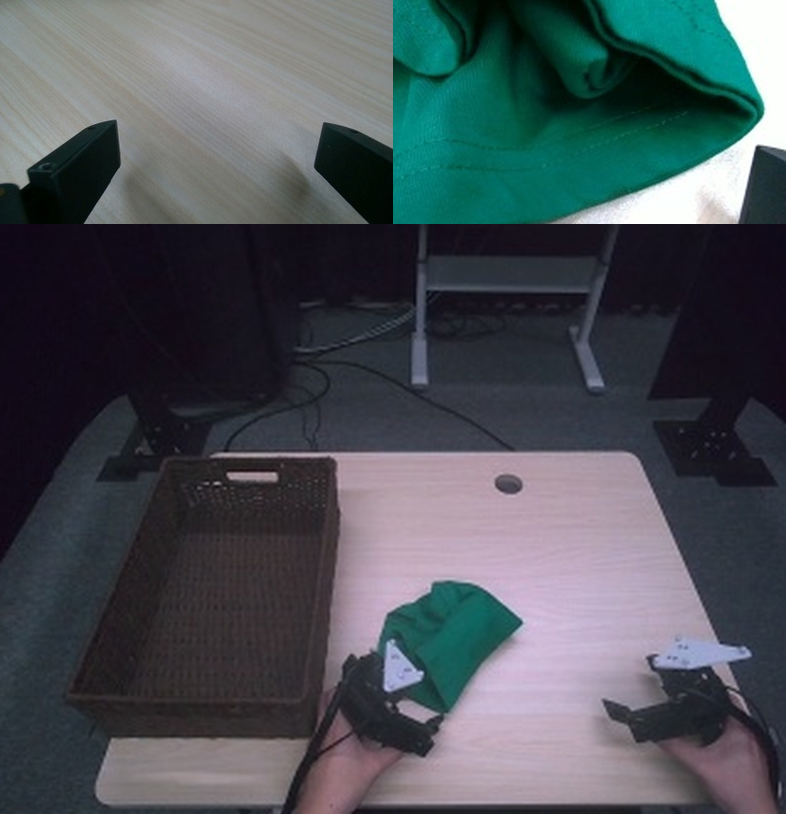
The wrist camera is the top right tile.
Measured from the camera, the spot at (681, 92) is 9.6 cm away.
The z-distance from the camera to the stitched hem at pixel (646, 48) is 7.4 cm.
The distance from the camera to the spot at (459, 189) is 6.9 cm.
